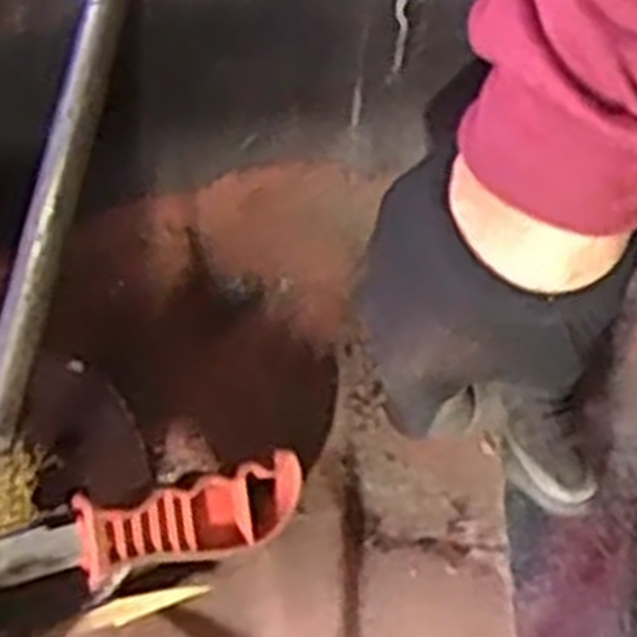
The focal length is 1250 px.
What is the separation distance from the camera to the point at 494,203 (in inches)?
16.72

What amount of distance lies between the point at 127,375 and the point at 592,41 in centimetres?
23.8

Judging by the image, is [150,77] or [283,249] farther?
[283,249]

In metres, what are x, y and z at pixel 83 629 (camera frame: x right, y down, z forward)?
(-0.085, 0.112, 0.458)

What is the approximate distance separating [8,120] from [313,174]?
0.492ft

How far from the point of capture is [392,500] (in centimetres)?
50.7

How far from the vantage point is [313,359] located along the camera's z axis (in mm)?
537

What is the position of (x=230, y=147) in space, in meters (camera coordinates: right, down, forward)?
(-0.039, -0.076, 0.546)

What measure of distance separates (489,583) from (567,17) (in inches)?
8.37

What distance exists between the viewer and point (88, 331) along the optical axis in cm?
52.0

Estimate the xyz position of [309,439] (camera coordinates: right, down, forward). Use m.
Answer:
(-0.004, 0.049, 0.521)

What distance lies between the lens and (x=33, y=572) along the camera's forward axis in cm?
41.3

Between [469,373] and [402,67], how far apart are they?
0.15 m

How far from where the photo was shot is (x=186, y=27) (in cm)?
48.9

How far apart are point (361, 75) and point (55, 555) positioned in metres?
0.24

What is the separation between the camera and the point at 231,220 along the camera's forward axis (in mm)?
557

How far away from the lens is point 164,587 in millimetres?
466

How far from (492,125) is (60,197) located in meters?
0.15

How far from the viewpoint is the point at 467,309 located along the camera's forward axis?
1.478 feet
